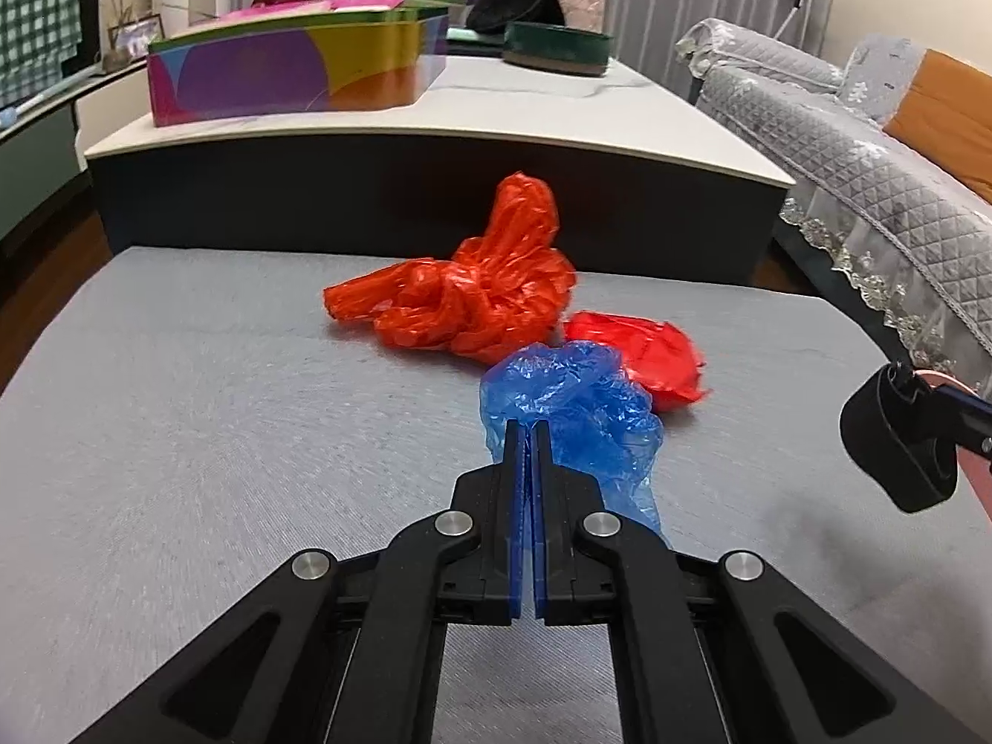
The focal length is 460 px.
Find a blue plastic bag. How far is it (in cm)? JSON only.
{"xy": [604, 429], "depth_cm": 13.3}
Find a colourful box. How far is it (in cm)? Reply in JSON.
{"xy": [290, 60], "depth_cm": 25.3}
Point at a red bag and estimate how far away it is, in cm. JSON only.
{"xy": [662, 359], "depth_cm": 23.3}
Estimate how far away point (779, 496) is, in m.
0.204
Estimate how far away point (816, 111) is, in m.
0.903
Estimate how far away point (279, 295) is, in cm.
27.1
